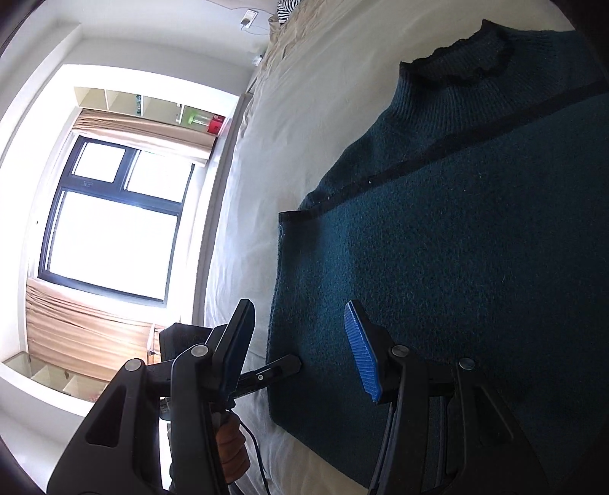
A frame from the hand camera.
The distance between the lens and the spot at pixel (254, 133) is 24.5 inches.
Comparing the spot at pixel (216, 339) with the spot at pixel (166, 130), the object at greater depth is the spot at pixel (166, 130).
The camera's distance to the spot at pixel (187, 213) comes out to 88.7 inches.
In camera coordinates, the spot at pixel (260, 185) has a depth of 17.9 inches.
Straight-line distance, the spot at pixel (254, 133) to the spot at pixel (187, 213): 76.0 inches.
The estimated depth of the spot at pixel (168, 293) from the camera is 86.8 inches.
From where the picture was taken, the spot at pixel (378, 149) is about 7.3 inches away.
Between the spot at pixel (216, 339) and the spot at pixel (260, 185), the distance is 16.0 inches.
